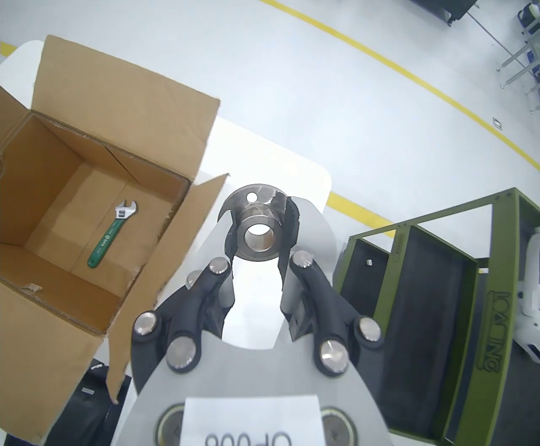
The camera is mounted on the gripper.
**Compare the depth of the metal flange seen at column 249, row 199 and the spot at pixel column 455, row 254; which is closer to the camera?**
metal flange seen at column 249, row 199

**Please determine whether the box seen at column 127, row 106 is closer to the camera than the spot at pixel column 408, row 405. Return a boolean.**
True

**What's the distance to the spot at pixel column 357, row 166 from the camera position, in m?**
1.381

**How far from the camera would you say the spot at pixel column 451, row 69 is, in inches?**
80.4

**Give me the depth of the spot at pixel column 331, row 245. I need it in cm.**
9.5

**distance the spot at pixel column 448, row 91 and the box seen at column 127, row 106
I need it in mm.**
2889

